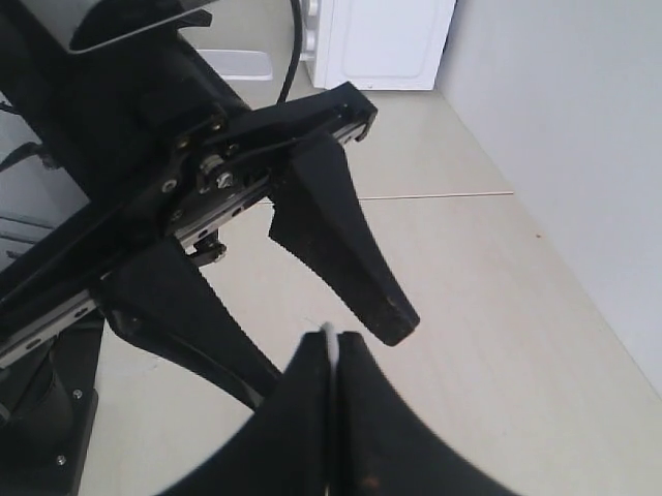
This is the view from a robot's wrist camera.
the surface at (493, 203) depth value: 931 mm
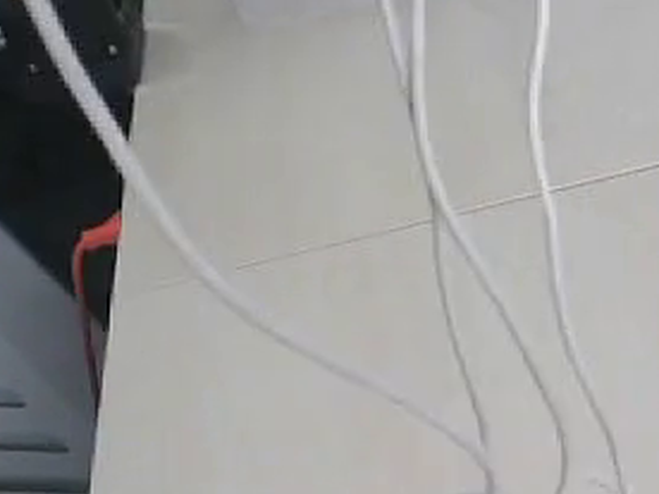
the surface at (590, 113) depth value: 831 mm
